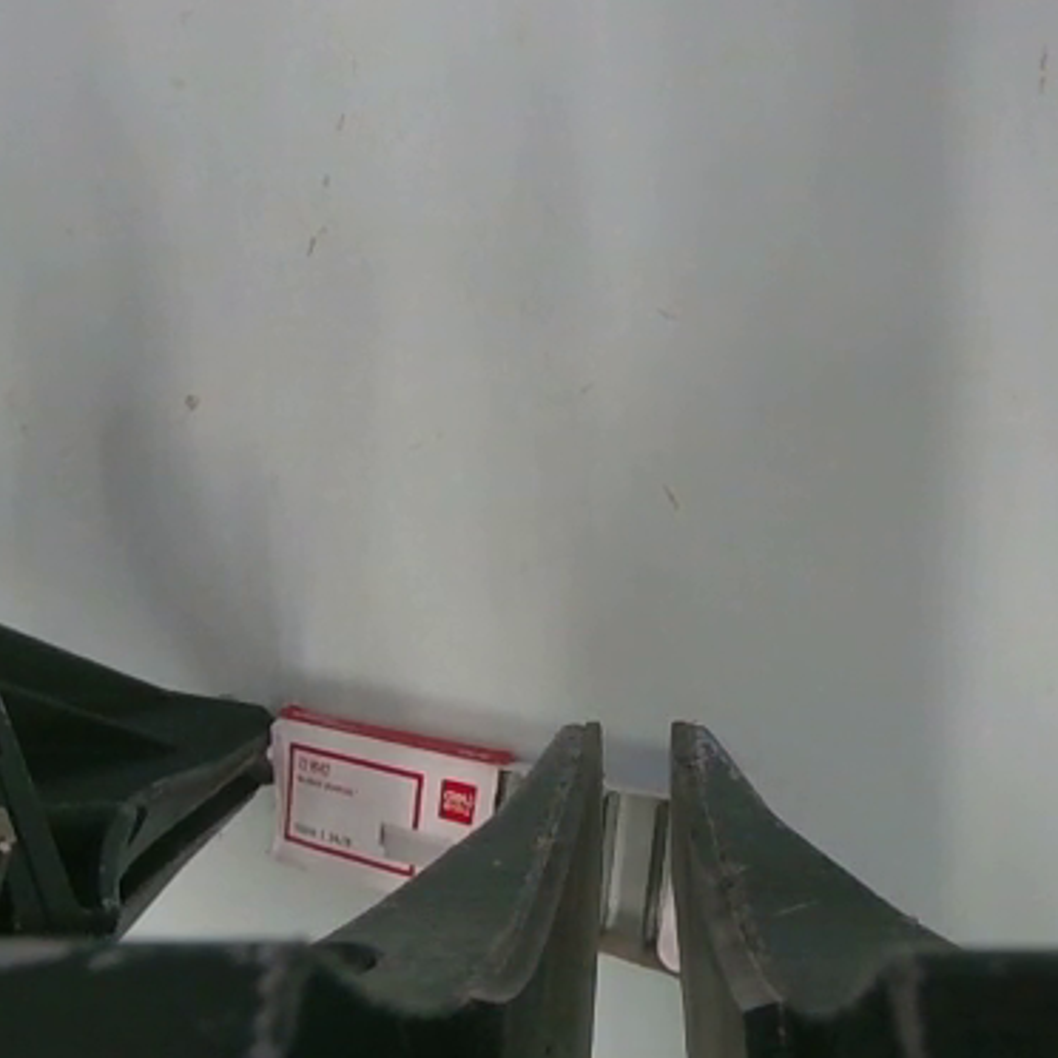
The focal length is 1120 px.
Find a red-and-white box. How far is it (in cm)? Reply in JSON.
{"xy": [379, 797], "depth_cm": 28.5}
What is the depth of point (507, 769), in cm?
27.2
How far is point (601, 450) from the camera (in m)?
0.27
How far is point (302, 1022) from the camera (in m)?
0.04
